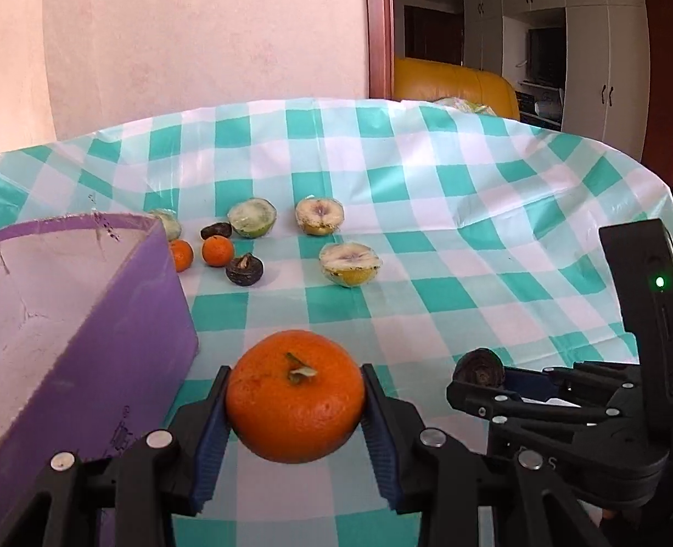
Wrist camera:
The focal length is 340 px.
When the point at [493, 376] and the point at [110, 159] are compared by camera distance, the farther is the point at [110, 159].
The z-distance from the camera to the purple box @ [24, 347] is 235 millimeters.
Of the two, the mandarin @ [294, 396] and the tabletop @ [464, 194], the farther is the tabletop.
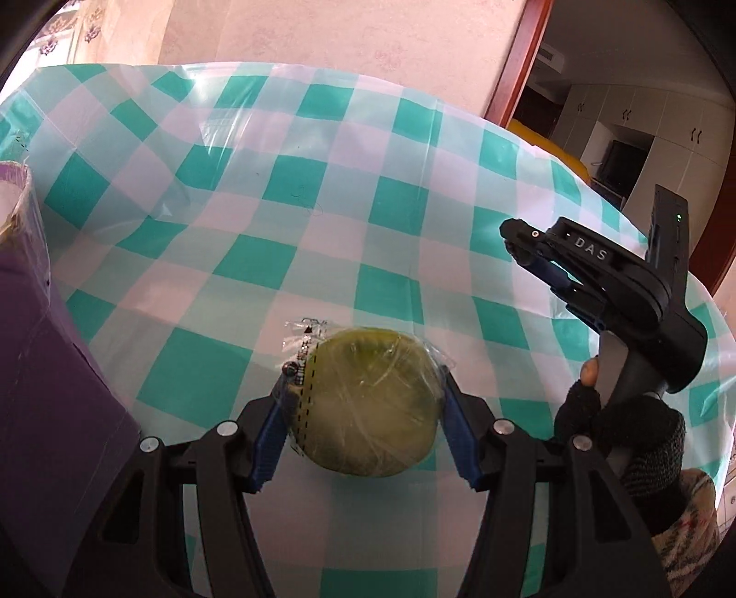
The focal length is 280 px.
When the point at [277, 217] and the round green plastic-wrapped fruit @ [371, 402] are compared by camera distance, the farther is the point at [277, 217].
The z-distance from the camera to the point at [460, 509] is 115 millimeters.
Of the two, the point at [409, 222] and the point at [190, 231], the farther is the point at [409, 222].
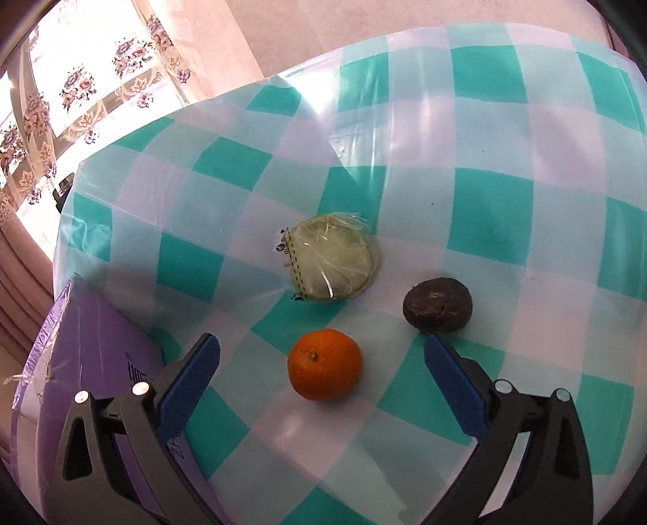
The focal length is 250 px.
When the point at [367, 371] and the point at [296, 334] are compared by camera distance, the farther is the point at [296, 334].
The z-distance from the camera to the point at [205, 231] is 176 millimeters.
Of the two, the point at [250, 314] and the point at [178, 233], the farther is the point at [250, 314].
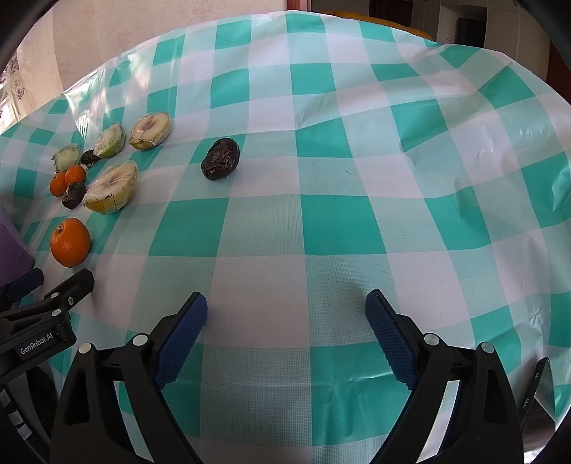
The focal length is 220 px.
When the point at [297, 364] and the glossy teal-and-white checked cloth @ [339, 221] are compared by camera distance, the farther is the glossy teal-and-white checked cloth @ [339, 221].
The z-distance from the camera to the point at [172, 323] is 77 millimeters.
